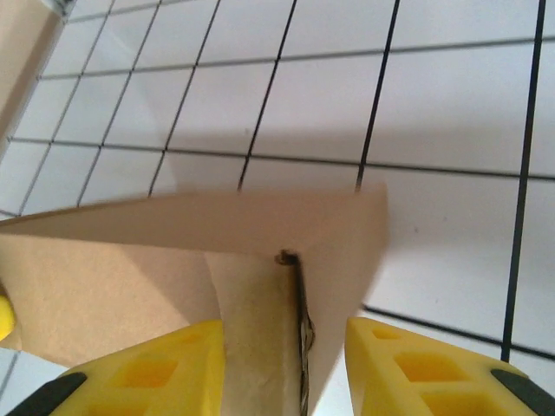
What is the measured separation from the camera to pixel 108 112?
0.404m

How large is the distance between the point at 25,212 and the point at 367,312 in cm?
41.2

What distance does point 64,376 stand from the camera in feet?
0.210

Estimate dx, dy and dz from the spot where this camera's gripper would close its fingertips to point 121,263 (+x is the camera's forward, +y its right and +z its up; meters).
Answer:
(0.015, -0.051, 0.018)

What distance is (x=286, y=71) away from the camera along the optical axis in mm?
311

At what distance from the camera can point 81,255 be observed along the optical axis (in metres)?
0.117

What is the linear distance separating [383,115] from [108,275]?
0.723 ft

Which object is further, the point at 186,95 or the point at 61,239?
the point at 186,95

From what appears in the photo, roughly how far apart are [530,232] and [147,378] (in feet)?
0.709

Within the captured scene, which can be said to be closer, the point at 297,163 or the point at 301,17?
the point at 297,163

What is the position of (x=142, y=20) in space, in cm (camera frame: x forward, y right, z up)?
(43.5, -17.3, 24.5)

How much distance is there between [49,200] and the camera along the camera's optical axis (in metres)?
0.397

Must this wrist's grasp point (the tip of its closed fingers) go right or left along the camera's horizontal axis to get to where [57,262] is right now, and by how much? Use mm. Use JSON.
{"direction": "left", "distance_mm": 82}

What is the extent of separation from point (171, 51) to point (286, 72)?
163 mm

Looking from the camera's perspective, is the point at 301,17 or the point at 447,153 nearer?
the point at 447,153

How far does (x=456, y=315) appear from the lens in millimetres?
199

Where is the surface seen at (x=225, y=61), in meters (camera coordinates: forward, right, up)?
(0.348, -0.052, 0.154)

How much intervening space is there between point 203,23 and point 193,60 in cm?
5.0

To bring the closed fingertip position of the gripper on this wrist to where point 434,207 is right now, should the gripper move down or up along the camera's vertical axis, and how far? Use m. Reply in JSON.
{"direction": "up", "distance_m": 0.037}

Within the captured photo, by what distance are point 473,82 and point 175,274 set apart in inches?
9.58

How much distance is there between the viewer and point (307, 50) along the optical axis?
0.308 meters

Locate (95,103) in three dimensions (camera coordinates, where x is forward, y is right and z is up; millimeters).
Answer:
(420, -224, 134)

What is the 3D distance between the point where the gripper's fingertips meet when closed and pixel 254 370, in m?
0.011

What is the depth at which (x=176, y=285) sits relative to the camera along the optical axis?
9.9cm

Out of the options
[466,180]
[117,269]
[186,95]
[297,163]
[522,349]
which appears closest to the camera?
[117,269]

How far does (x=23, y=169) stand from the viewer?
1.443ft

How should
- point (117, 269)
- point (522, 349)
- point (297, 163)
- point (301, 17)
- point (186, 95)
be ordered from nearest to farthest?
point (117, 269) < point (522, 349) < point (297, 163) < point (301, 17) < point (186, 95)
